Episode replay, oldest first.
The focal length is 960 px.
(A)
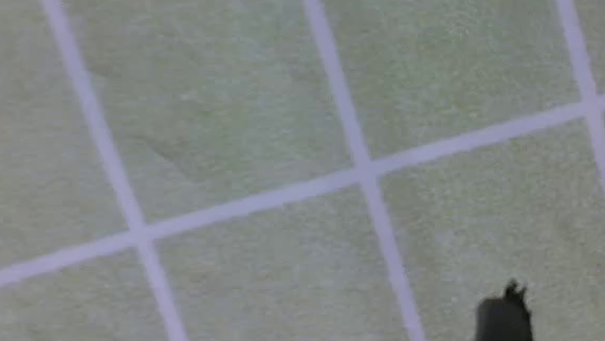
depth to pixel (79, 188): 0.165 meters
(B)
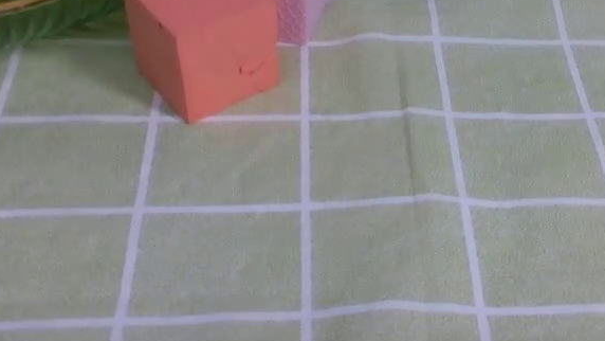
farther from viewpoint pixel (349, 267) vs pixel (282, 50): pixel (282, 50)
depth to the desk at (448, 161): 0.302 meters
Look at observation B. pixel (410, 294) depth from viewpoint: 0.266 meters
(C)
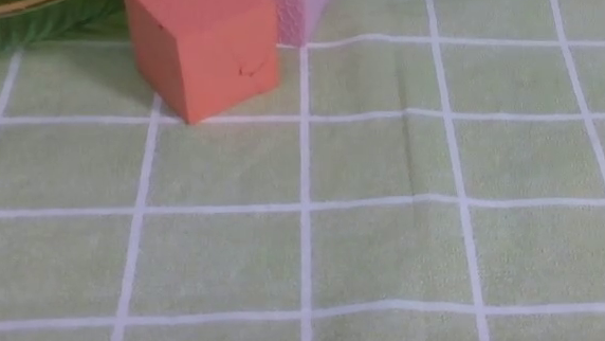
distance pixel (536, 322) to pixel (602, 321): 0.019 meters
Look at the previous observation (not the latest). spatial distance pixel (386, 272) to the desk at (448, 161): 0.049 meters
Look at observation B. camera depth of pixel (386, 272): 0.272 meters
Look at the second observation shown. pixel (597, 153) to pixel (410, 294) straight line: 0.086 meters
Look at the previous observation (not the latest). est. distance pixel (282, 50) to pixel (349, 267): 0.097 meters
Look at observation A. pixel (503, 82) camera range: 0.156 meters
